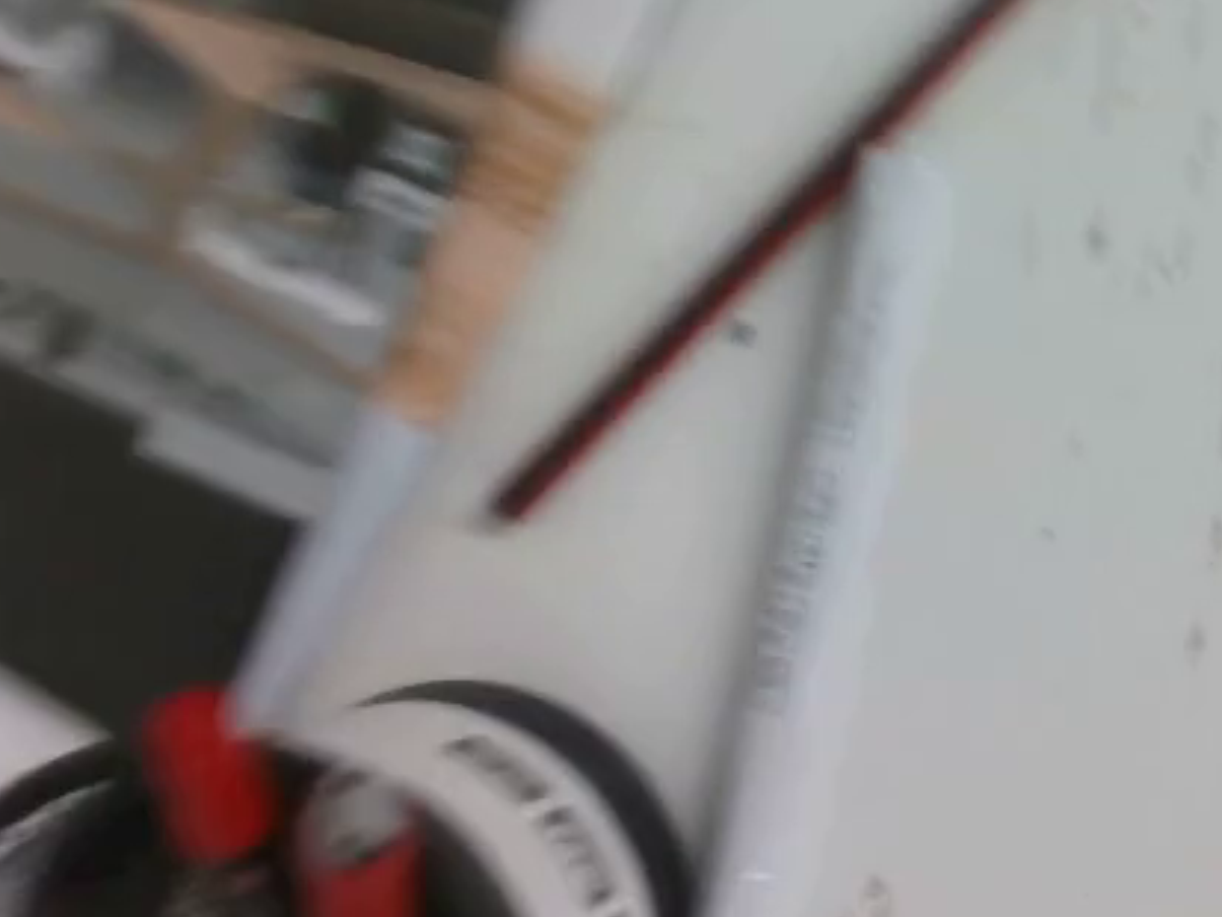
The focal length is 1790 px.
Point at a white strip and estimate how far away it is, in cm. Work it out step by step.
Pixel: (770, 832)
Opposite edges: (775, 567), (868, 587)
Span in the image = √((868 - 775)² + (587 - 567)²) = 95 px
True span ≈ 1.7 cm
Depth = focal length · true span / span in the image = 1790 · 1.7 / 95 = 32.0 cm
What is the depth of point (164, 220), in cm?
32.7
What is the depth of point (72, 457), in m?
0.33
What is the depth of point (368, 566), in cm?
32.1
